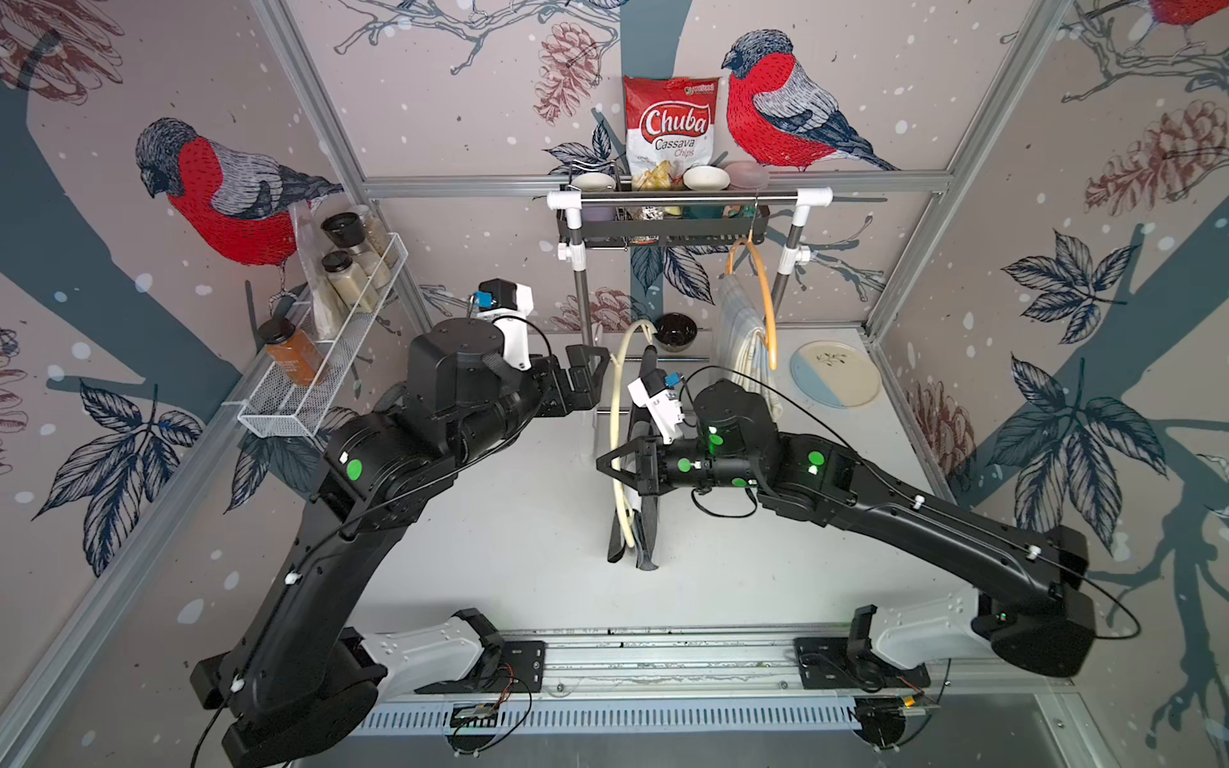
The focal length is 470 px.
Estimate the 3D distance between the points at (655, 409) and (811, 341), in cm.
77.3
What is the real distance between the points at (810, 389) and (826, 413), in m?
0.066
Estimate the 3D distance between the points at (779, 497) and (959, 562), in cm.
16.4
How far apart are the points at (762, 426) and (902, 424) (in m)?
0.786
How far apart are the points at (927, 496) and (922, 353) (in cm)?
77.9
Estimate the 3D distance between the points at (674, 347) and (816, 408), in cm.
36.2
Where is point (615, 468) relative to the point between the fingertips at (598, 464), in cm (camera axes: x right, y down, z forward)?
2.2, 0.3, -0.9
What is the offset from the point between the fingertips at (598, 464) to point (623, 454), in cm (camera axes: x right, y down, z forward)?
3.2, -1.8, -2.9
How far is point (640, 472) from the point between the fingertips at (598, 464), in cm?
7.1
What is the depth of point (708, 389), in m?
0.493
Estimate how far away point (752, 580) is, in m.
0.828
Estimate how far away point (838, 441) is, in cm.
48.2
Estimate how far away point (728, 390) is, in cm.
48.1
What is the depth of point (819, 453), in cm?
47.2
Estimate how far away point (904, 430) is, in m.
1.055
